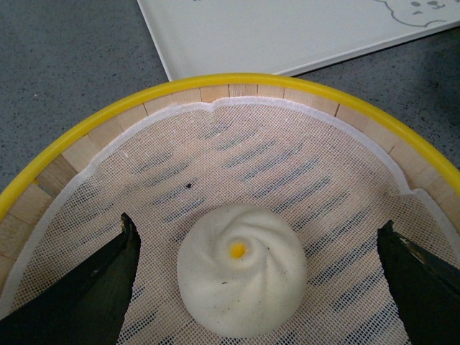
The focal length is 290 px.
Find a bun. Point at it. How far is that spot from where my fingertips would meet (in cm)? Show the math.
Where the fingertips would meet: pixel (254, 237), depth: about 10.2 cm
Bun: pixel (241, 279), depth: about 10.7 cm
Ahead = object depth - fingertip depth = 10.7 - 10.2 = 0.5 cm
Right of the fingertips: about -0.4 cm
Down from the fingertips: about 1.7 cm
Distance = sqrt(ahead^2 + right^2 + down^2) = sqrt(0.5^2 + (-0.4)^2 + 1.7^2) = 1.8 cm
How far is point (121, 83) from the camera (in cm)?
26.7
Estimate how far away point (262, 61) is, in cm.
27.4
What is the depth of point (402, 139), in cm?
14.0
